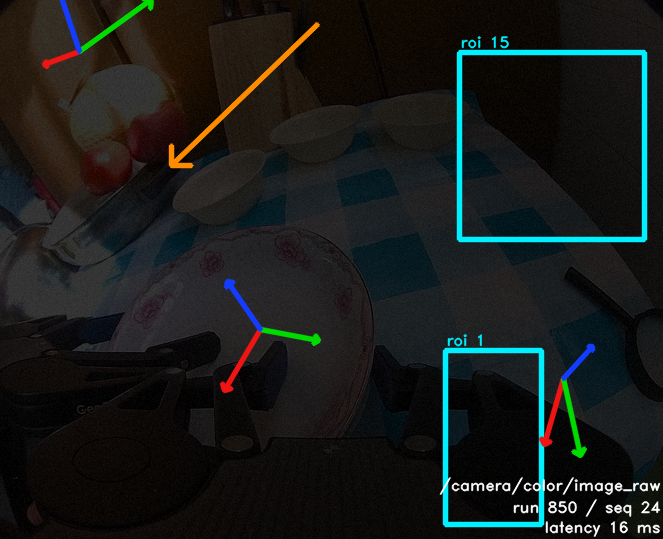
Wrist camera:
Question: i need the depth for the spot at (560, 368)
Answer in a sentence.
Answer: The distance between the lens and the spot at (560, 368) is 5.5 inches.

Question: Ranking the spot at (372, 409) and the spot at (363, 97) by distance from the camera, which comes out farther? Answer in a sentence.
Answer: Comparing how far the spot at (372, 409) and the spot at (363, 97) are from the camera, the farther is the spot at (363, 97).

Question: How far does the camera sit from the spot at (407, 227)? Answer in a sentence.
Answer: The camera is separated from the spot at (407, 227) by 9.8 inches.

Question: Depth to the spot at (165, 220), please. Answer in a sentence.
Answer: The photo places the spot at (165, 220) at a depth of 15.3 inches.

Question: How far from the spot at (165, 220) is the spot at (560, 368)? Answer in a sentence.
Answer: The straight-line distance between the spot at (560, 368) and the spot at (165, 220) is 18.2 inches.

